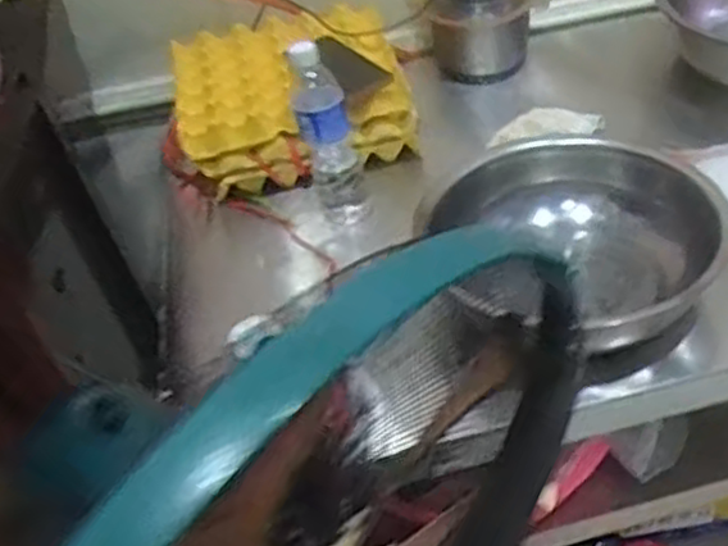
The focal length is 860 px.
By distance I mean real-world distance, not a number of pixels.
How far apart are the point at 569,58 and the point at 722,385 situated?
73.5cm

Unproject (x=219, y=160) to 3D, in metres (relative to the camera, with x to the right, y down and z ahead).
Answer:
(-0.177, -0.141, 1.199)

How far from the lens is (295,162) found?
1.226m

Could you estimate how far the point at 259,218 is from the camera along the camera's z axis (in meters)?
1.253

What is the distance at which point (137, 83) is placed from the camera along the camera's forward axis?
1.532 metres

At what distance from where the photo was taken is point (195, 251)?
4.125 feet

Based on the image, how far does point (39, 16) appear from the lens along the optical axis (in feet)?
4.250

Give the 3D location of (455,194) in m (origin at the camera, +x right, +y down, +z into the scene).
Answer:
(0.108, -0.087, 0.978)

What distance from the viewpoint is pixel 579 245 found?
3.229 ft

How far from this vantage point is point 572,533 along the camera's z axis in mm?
1098

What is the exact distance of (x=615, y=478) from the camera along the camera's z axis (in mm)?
1094

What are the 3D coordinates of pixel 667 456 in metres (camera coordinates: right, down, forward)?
(0.379, 0.230, 1.010)

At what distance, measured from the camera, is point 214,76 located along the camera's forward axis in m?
1.263

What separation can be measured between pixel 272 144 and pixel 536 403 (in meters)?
0.711
